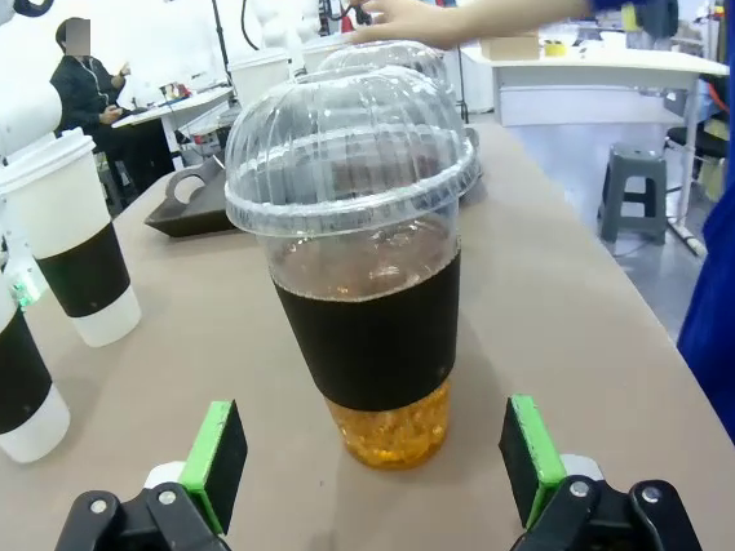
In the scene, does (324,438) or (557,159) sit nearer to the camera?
(324,438)

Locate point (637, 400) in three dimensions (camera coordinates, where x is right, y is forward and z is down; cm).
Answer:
(15.0, 22.4, 7.0)

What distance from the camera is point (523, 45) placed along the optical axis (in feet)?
4.753

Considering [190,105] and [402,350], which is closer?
[402,350]

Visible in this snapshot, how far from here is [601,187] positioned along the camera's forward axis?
8.468ft

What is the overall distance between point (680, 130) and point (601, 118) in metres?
2.113

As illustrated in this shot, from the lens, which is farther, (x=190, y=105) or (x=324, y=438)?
(x=190, y=105)

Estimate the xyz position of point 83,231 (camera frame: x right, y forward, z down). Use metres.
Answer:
(-0.211, 0.303, -0.033)

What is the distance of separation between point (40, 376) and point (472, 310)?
29.7 centimetres

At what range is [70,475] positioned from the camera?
0.758 feet

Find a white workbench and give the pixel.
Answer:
[611, 83]

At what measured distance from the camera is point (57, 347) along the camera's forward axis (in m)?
0.358

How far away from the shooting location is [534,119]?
3985 millimetres

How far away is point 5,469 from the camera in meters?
0.235

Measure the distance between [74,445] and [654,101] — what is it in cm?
520.0

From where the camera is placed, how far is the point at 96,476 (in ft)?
0.757

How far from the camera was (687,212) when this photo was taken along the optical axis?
212.5 centimetres

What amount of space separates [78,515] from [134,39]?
9.204 feet
